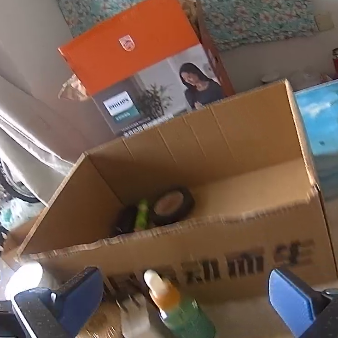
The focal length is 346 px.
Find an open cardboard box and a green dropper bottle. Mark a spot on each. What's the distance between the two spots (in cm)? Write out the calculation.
Open cardboard box: at (226, 243), depth: about 26.5 cm
Green dropper bottle: at (182, 317), depth: about 26.7 cm
Offset across the image: about 7.0 cm
Depth offset = 26.7 - 26.5 = 0.2 cm
Straight-line distance = sqrt(offset across the image^2 + depth offset^2) = sqrt(7.0^2 + 0.2^2) = 7.0 cm
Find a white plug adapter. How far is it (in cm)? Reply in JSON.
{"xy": [141, 333], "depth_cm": 28.3}
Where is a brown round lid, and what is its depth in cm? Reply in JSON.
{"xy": [100, 337], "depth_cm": 29.9}
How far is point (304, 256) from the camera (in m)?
0.263
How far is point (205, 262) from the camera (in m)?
0.284
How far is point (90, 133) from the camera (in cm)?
162.4
